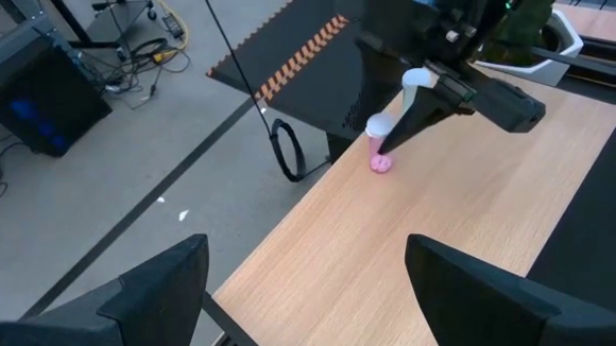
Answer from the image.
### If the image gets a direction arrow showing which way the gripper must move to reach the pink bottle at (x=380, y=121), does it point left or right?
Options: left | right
right

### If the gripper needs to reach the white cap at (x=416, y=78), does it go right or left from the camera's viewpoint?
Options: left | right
right

